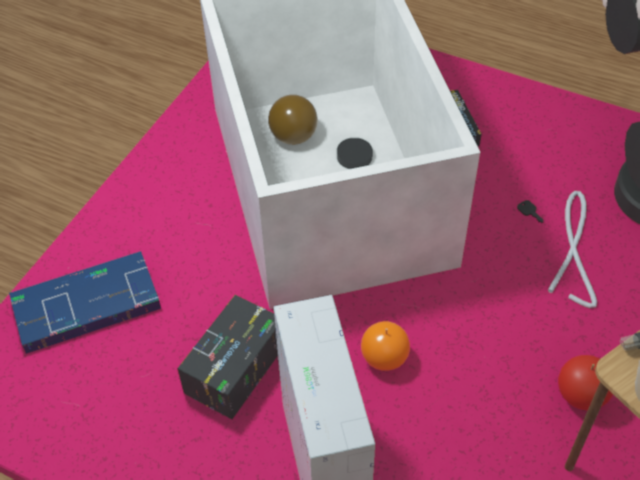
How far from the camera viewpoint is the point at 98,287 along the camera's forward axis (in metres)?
1.23

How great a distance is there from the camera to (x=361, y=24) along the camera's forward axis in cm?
138.6

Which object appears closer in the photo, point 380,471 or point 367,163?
point 380,471

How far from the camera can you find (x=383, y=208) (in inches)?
44.49

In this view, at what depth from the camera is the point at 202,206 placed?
1341mm

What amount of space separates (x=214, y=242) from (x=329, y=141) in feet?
0.80

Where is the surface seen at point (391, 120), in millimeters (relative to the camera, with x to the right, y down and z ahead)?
(106, -177, 1416)

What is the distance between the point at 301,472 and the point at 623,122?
2.466 feet

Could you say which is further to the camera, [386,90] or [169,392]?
[386,90]

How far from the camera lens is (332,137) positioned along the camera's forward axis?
4.648ft

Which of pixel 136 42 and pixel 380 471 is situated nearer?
pixel 380 471

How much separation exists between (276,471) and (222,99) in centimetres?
49.7

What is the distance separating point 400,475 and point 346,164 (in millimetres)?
475

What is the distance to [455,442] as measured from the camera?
1.11m

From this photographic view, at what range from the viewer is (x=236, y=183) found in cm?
134.8

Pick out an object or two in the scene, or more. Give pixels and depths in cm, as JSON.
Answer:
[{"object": "ball", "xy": [292, 119], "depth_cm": 135.4}, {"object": "box", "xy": [83, 301], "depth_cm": 121.6}]

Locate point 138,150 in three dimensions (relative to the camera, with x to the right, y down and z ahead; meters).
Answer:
(-0.268, -0.132, 1.410)

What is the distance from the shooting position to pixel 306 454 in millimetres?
912
